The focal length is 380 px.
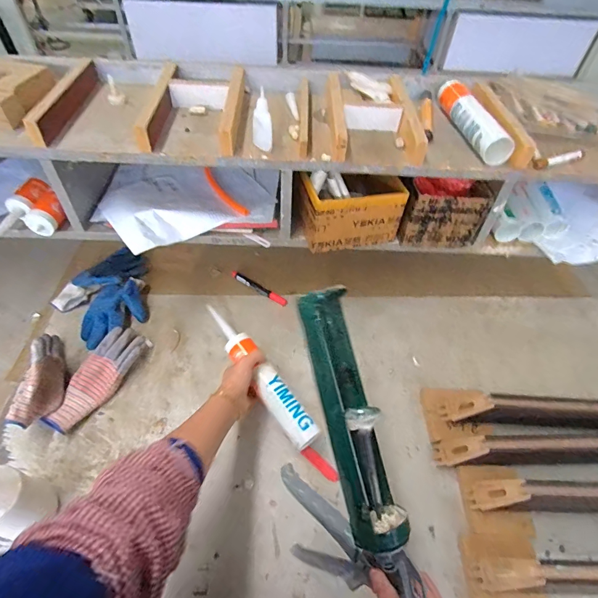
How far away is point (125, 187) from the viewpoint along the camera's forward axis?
2.421 feet

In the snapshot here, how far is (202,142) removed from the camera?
0.607 meters

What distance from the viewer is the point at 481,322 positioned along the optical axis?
2.670 ft

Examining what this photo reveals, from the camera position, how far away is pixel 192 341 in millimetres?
760

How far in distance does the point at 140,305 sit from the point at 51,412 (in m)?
0.249

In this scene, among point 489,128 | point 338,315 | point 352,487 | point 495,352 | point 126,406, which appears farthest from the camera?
point 495,352

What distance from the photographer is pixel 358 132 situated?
0.652 meters

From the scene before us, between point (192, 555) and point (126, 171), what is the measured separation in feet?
2.378

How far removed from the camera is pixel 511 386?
27.62 inches

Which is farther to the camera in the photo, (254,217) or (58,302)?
(58,302)

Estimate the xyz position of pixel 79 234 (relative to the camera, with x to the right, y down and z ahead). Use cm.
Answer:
(-40.8, -12.0, 70.7)

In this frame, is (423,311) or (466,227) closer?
(466,227)

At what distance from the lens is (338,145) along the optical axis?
0.567 m

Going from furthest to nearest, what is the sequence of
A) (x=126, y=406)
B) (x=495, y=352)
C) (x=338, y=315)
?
1. (x=495, y=352)
2. (x=126, y=406)
3. (x=338, y=315)

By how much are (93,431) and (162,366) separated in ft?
0.501

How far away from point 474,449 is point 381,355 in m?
0.226

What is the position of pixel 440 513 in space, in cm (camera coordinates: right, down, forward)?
(21.4, 32.4, 57.5)

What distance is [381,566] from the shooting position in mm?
355

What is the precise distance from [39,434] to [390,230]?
694 mm

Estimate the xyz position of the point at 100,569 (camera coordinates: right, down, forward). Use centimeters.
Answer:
(-14.8, 20.3, 28.5)

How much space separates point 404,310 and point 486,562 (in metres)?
0.457

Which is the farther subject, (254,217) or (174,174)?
(174,174)

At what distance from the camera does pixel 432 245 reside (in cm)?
71.3
